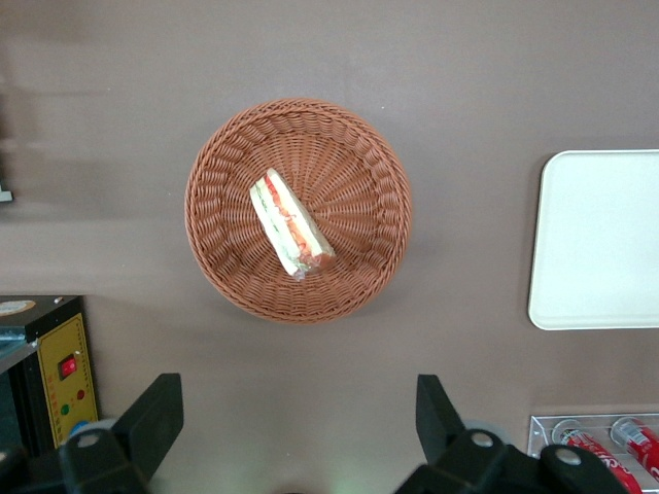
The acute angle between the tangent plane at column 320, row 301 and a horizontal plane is 52°.
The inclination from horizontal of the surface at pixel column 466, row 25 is 0°.
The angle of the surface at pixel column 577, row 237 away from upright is 90°.
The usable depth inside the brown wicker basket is 0.044 metres.
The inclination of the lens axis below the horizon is 78°.
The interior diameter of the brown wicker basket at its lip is 0.274 metres.
